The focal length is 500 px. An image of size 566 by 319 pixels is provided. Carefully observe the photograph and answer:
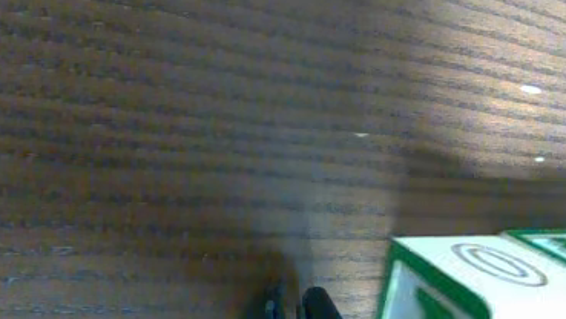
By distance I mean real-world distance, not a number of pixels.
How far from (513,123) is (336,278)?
53 millimetres

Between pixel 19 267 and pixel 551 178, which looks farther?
pixel 551 178

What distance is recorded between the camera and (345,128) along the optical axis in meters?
0.095

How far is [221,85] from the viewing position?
83mm

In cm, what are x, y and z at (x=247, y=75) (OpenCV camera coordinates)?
(-0.6, -1.4, 8.5)

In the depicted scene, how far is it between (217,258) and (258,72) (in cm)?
3.4

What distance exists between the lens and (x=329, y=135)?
0.094 metres

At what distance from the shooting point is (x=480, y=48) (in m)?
0.102

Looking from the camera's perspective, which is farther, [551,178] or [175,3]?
[551,178]

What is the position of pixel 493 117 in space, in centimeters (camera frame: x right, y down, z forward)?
(4.6, -0.9, 10.9)

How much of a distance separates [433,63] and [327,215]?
0.122 ft

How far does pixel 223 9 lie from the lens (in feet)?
0.263

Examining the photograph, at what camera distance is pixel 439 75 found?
100mm

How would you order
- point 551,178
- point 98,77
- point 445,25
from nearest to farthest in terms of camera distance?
point 98,77 → point 445,25 → point 551,178

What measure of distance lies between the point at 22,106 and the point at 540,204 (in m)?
0.114

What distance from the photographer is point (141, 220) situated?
0.084 m

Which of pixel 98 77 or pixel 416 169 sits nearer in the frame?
pixel 98 77

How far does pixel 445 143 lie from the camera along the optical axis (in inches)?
4.14

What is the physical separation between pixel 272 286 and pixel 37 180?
46 mm

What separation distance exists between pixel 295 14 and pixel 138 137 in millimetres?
33

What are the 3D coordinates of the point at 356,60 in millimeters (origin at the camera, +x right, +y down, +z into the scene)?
(14, -19, 92)

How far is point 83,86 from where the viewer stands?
75 millimetres

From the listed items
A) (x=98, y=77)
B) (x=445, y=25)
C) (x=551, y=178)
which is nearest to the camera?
(x=98, y=77)
